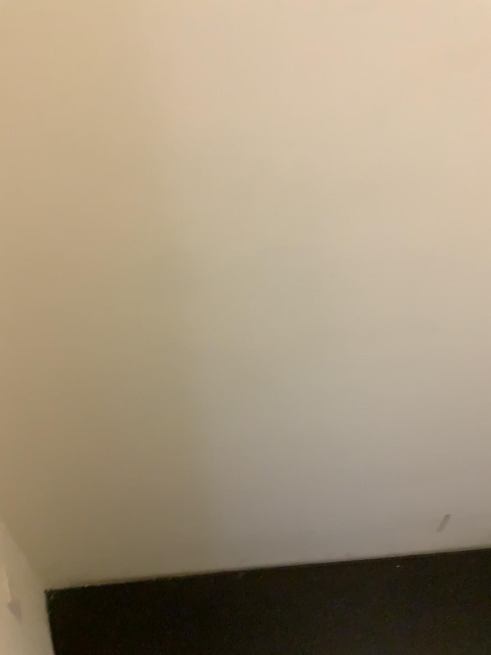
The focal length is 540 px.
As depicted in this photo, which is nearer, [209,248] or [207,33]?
[207,33]

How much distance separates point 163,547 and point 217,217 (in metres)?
0.97

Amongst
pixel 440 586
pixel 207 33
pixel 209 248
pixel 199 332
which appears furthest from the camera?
pixel 440 586

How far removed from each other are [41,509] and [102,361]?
1.64 feet

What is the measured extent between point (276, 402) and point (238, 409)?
80 mm

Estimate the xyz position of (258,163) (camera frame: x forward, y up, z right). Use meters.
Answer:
(0.78, 0.23, 0.02)

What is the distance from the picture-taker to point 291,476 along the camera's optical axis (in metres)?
1.26

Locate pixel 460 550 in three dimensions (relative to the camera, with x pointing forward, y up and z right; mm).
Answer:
(1513, -640, 602)

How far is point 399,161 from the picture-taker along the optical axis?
0.79 m

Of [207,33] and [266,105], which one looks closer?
[207,33]

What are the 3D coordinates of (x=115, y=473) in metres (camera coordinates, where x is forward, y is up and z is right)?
(1.21, -0.34, -0.29)

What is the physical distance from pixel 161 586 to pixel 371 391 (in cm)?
84

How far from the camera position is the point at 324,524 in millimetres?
1400

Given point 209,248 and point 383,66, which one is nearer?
point 383,66

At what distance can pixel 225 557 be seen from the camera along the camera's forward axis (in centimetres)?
147

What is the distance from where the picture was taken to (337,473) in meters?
1.27

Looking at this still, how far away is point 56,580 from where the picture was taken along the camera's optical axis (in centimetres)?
148

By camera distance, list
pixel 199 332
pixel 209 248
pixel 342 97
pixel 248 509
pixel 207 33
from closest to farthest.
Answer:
1. pixel 207 33
2. pixel 342 97
3. pixel 209 248
4. pixel 199 332
5. pixel 248 509

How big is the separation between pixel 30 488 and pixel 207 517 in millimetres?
420

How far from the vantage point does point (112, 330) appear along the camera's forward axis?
954 mm

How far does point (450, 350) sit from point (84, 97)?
77 centimetres

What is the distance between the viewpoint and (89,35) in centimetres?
67

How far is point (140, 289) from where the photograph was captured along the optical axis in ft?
2.97
